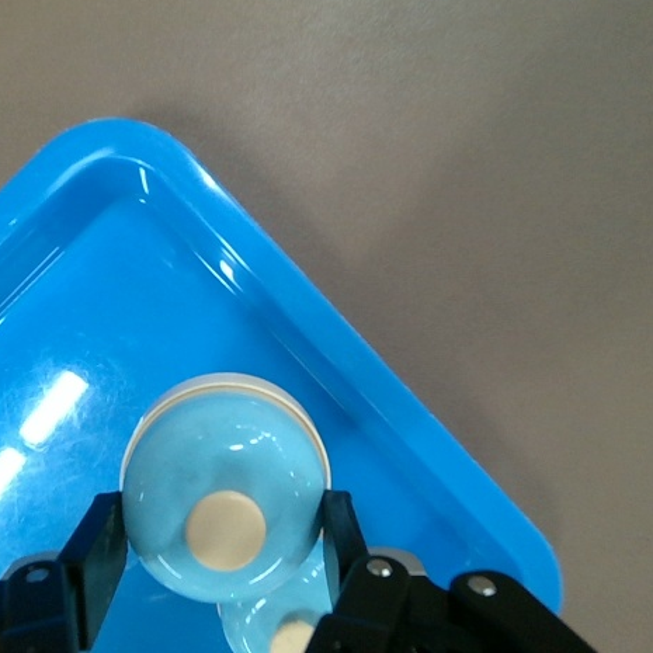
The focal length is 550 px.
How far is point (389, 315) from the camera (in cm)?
22.9
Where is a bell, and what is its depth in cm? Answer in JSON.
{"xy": [222, 507], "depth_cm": 13.5}
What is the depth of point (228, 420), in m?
0.146
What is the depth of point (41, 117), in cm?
21.8
